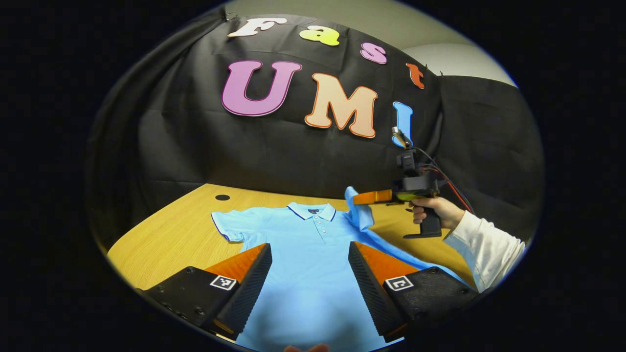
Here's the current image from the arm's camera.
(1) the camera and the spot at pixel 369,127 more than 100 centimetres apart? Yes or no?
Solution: No.
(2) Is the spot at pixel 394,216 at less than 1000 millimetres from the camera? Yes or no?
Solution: Yes.
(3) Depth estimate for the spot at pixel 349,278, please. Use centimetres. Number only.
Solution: 20.9
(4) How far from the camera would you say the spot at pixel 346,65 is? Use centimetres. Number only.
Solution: 55.1
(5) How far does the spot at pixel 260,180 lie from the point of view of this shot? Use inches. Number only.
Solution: 24.6
